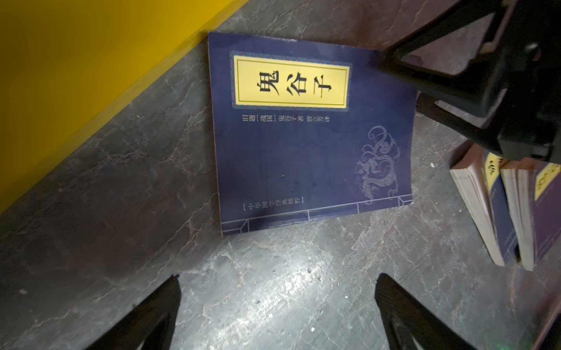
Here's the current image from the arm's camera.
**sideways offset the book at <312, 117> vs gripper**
Around 1.2 inches to the right.

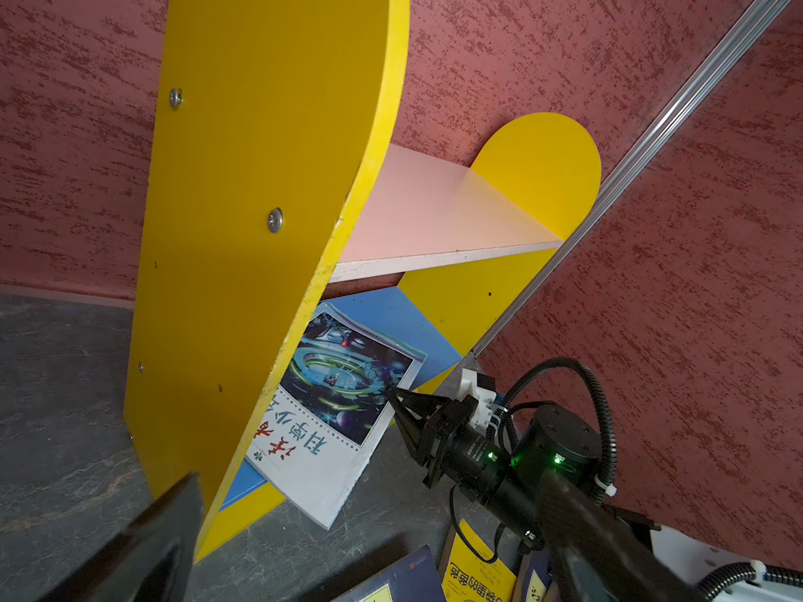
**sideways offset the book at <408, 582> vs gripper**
Around 2.1 inches to the right.

